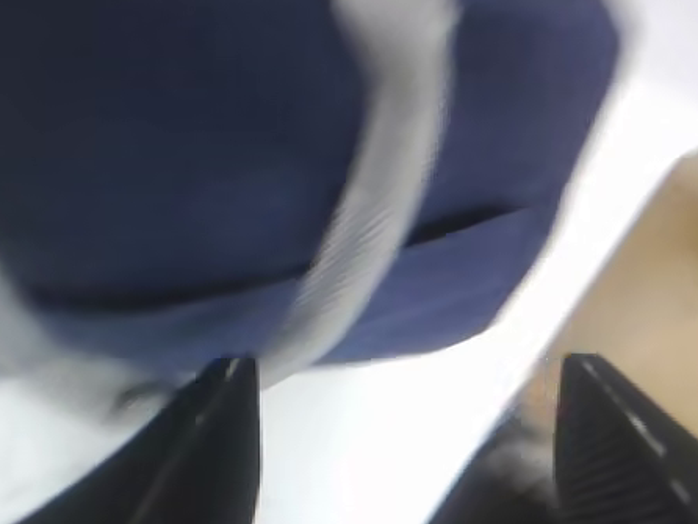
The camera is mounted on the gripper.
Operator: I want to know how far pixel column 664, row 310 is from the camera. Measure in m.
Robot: 1.354 m
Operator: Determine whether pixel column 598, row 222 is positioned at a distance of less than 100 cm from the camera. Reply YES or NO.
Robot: YES
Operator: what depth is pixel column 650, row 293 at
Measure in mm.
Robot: 1347 mm
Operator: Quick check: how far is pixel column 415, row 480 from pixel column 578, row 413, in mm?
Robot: 265 mm
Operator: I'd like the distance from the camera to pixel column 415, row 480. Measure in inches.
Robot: 14.2 in
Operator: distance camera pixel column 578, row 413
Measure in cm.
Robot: 10.7 cm
